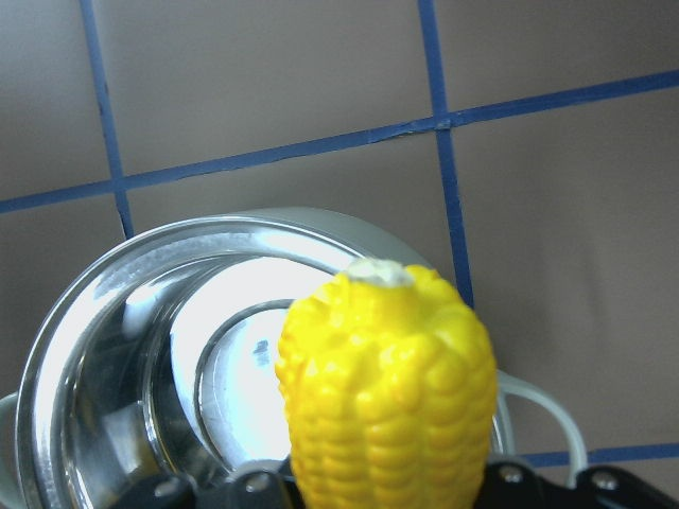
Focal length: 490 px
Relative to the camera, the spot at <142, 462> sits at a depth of 30.5 centimetres.
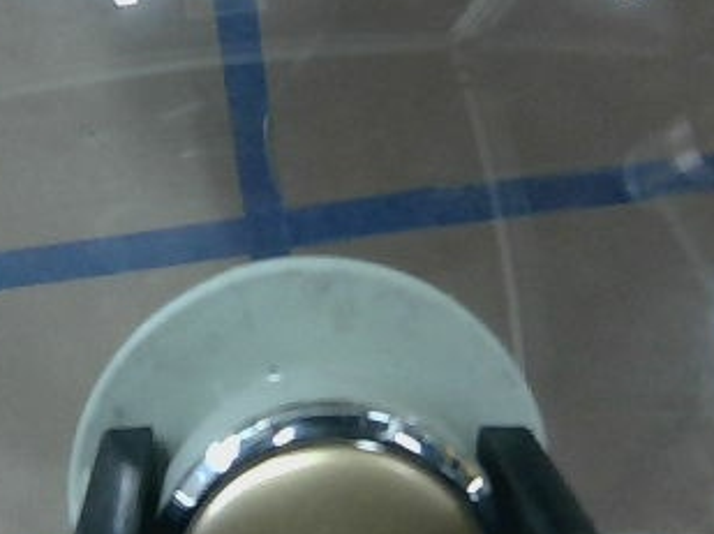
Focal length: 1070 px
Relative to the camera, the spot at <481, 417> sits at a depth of 15.7 centimetres.
